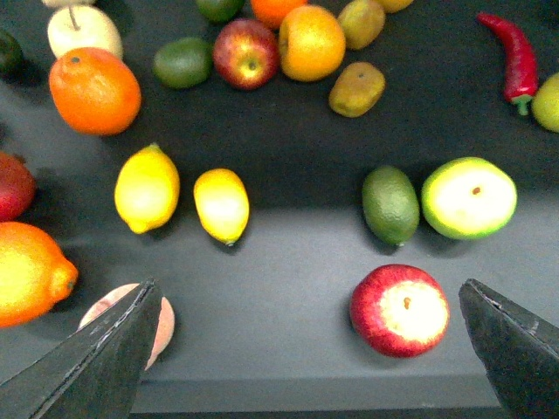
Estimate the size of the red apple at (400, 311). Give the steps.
Physical span ~ 7.9 cm
Opposite edges: (368, 343), (434, 278)
Span in pixels = sqrt((434 - 368)**2 + (343 - 278)**2) = 93 px
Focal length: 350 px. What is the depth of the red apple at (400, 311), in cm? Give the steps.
Distance = focal length * physical span / span in pixels = 350 * 7.9 / 93 = 29.7 cm
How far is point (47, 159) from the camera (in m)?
0.42
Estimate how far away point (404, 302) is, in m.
0.28
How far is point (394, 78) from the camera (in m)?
0.44
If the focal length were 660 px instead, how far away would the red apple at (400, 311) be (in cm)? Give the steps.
Distance = focal length * physical span / span in pixels = 660 * 7.9 / 93 = 56.1 cm
